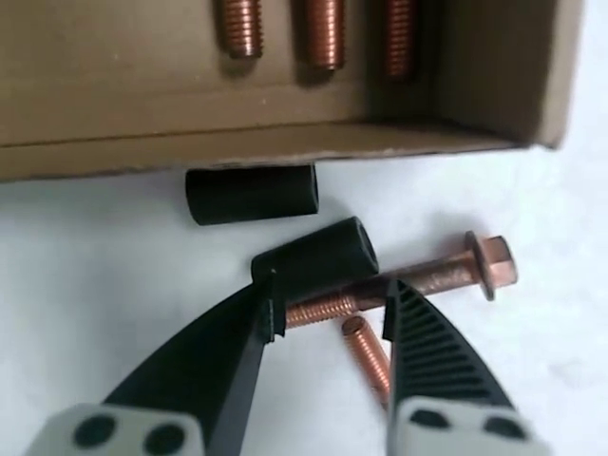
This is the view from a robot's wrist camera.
Operator: Work out how far the hex-head bolt at (446, 271) is from the camera's viewpoint.
Robot: Around 124 mm.
Operator: Work out how far the spot at (40, 322) is from the camera's viewpoint.
Robot: Around 145 mm.
Operator: Work out how far the spot at (308, 62) is from the camera's viewpoint.
Robot: Around 110 mm.
Operator: Work out how far the spot at (131, 433) is from the camera's viewpoint.
Robot: Around 71 mm.
Operator: Work out how far the spot at (416, 100) is from the camera's viewpoint.
Robot: Around 112 mm.
Operator: Work out how far the spot at (357, 425) is from the camera's viewpoint.
Robot: Around 157 mm.
Operator: the depth at the spot at (105, 313)?
Robot: Around 143 mm.
Operator: The spot at (308, 62) is how far from the hex-head bolt at (446, 271)?
Robot: Around 70 mm.
